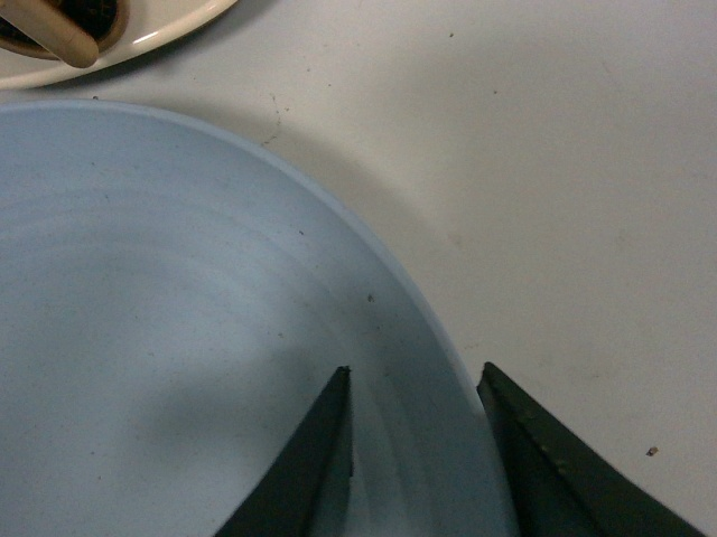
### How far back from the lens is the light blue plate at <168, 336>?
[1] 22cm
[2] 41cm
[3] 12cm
3

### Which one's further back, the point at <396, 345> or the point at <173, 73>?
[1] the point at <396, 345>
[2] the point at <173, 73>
2

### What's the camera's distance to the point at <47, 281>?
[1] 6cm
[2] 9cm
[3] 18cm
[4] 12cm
4

